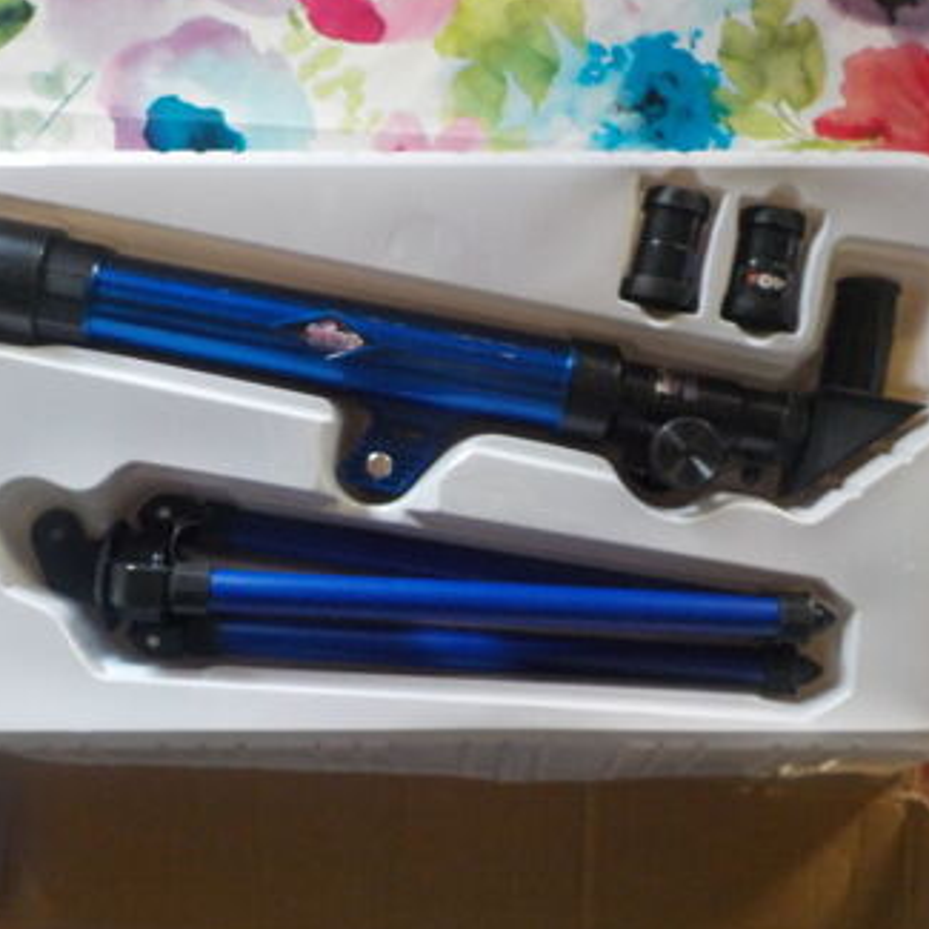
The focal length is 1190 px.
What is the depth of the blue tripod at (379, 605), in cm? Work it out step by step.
Edge pixels: (39, 570), (829, 615)
True span ≈ 33.2 cm
Apparent span = √((829 − 39)² + (615 − 570)²) = 791 px
Depth = focal length × true span ÷ apparent span = 1190 × 33.2 ÷ 791 = 49.9 cm
